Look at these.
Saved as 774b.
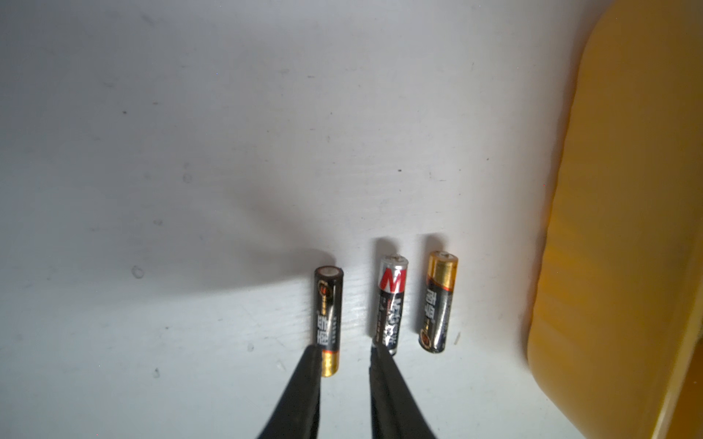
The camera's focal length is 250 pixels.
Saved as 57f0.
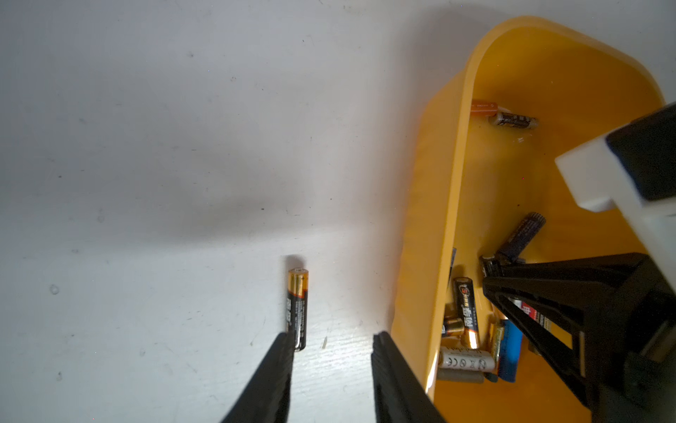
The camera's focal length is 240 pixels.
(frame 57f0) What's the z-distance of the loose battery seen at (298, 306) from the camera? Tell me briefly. Roughly 15.5 centimeters from the viewpoint.
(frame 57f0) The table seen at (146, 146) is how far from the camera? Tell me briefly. Somewhere near 14.9 centimeters.
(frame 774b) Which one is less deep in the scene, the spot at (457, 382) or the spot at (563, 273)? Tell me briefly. That's the spot at (563, 273).
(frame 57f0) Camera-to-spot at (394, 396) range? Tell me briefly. Its depth is about 6.6 centimeters.
